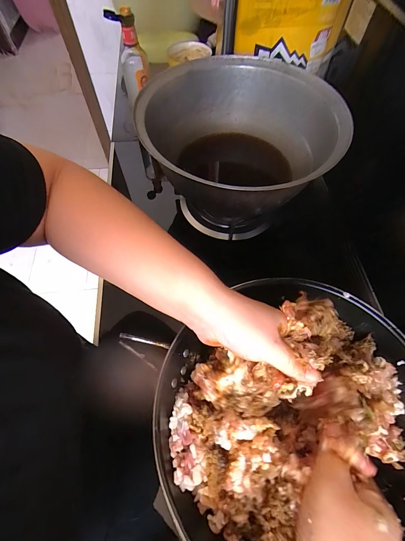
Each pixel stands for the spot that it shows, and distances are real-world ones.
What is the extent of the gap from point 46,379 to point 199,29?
1.115 m

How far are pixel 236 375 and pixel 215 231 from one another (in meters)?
0.373

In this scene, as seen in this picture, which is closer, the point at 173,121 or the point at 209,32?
the point at 173,121

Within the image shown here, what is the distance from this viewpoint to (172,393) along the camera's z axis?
306 mm

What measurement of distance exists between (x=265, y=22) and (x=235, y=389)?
723 mm

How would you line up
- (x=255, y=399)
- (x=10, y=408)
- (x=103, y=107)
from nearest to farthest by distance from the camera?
(x=10, y=408) < (x=255, y=399) < (x=103, y=107)

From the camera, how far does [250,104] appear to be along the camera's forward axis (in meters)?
0.562

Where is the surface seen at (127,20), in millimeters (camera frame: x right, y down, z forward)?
(-153, -511, 541)

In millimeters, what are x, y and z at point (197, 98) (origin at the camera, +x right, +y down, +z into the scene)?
(-11, -363, 556)

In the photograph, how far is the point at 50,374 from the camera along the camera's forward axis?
0.206m

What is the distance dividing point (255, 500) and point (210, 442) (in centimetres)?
5.8

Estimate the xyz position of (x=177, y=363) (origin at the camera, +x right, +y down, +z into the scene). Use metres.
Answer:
(-0.030, 0.112, 0.318)

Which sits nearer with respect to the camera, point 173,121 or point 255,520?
point 255,520

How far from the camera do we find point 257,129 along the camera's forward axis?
1.908 feet

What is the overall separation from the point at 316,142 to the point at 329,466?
19.82 inches

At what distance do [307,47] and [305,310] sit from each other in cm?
69.3

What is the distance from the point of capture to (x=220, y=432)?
250 millimetres

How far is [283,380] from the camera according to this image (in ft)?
0.736

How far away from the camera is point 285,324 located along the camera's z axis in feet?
0.771

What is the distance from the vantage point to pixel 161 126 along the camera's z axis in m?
0.551

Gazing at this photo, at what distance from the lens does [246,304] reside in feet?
0.746

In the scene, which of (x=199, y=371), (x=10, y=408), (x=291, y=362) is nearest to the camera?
(x=10, y=408)

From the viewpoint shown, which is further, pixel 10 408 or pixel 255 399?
pixel 255 399
